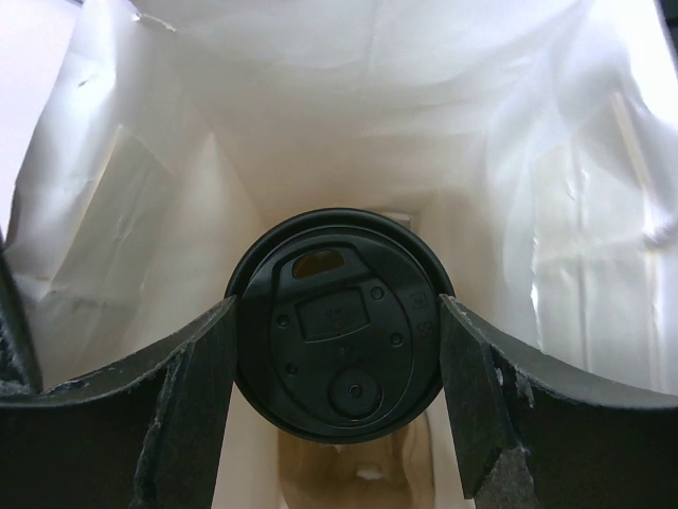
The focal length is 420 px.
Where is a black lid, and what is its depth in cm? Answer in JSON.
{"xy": [337, 286], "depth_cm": 14.4}
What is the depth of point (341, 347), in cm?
14.3
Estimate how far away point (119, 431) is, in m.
0.067
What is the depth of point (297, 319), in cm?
14.3
